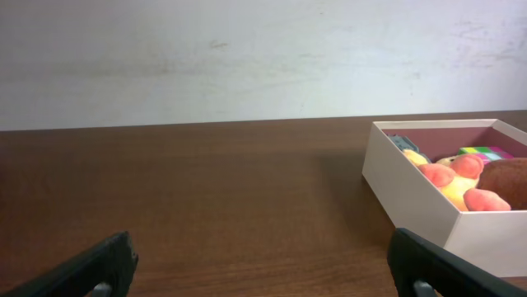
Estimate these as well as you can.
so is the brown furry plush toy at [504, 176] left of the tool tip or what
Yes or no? No.
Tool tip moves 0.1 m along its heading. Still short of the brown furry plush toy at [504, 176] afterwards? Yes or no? Yes.
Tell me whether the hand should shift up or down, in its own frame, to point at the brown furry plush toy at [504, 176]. Down.
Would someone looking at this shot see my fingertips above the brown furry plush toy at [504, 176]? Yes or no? No.
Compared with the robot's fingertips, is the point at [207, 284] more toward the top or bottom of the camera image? Bottom.
